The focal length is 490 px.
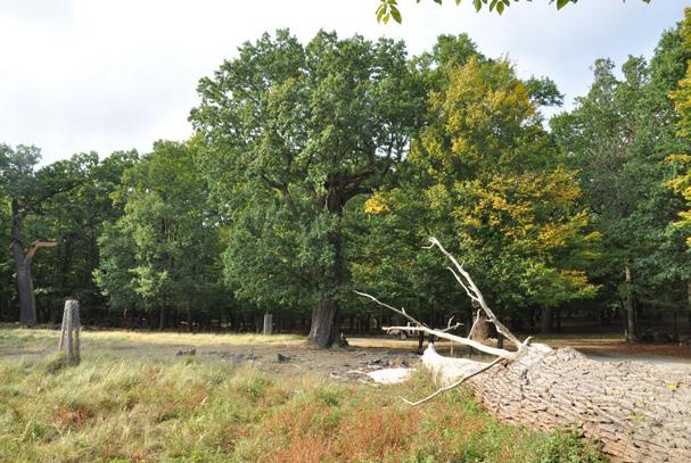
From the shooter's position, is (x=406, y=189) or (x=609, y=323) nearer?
(x=406, y=189)

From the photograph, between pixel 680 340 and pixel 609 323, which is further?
pixel 609 323

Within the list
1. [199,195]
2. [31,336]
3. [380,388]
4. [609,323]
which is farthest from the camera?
[609,323]

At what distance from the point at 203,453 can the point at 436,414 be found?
359 cm

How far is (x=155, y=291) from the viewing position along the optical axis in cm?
3509

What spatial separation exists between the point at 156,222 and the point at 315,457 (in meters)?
34.4

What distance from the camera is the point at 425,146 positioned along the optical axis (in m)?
20.6

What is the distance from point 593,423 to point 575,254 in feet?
56.1

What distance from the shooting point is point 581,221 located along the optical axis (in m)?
19.8

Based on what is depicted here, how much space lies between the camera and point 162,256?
122 feet

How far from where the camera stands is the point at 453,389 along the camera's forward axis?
9.44m

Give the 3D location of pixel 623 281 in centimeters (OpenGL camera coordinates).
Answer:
(1674, -302, -2964)

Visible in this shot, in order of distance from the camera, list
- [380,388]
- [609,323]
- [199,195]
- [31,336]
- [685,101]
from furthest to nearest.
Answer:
1. [609,323]
2. [199,195]
3. [31,336]
4. [685,101]
5. [380,388]

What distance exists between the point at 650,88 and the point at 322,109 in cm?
1620

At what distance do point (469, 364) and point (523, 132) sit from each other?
13961 millimetres

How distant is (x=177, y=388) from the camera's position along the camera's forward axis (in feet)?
30.7

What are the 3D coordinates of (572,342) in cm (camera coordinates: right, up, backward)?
(1308, -644, -2841)

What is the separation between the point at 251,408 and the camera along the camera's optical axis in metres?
8.44

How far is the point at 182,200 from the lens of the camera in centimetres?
3847

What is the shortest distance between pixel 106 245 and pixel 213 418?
114 ft

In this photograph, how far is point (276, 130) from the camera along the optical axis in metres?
21.3

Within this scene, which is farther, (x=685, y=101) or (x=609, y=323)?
(x=609, y=323)

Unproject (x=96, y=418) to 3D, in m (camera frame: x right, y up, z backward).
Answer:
(-3.87, -2.90, -7.64)
